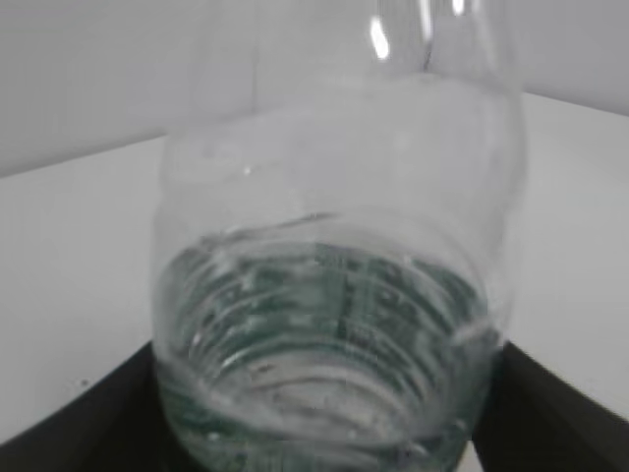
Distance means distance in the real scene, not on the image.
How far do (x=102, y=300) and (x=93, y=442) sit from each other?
156 mm

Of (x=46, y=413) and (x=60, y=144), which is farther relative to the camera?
(x=60, y=144)

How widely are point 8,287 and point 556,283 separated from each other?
0.896ft

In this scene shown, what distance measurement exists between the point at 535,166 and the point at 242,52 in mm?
275

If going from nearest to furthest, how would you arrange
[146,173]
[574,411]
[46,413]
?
[574,411] → [46,413] → [146,173]

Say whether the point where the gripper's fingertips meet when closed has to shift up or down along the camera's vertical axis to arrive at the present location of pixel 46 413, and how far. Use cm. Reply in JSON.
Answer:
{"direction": "down", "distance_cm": 3.1}

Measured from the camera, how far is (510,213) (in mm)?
338

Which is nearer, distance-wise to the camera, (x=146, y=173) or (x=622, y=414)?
(x=622, y=414)

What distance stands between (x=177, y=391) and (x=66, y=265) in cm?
15.4

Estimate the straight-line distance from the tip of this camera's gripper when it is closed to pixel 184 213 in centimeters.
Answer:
19.8

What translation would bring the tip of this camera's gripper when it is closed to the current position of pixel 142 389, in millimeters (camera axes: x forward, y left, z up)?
(-28, 35, 3)

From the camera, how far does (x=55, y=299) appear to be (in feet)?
0.705

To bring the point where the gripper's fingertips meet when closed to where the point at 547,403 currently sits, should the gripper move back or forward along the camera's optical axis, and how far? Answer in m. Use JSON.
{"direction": "back", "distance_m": 0.037}

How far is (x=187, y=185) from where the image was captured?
329 mm

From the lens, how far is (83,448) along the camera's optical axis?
7.2 centimetres

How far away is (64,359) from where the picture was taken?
0.187 metres

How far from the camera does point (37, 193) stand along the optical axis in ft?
0.953

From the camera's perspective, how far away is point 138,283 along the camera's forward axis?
230mm

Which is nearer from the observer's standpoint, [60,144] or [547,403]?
[547,403]

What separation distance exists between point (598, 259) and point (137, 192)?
0.935ft

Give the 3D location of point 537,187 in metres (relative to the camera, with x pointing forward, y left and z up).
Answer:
(0.378, -0.173, 0.025)

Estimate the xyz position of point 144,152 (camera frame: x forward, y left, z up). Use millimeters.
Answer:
(357, 125, 49)

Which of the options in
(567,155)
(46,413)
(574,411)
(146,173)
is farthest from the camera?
(567,155)

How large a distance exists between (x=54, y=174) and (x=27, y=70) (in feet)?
0.211

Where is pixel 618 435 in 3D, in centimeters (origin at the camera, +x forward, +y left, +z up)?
(7.3, -4.6, -3.2)

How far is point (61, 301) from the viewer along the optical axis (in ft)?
0.703

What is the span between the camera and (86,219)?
0.895ft
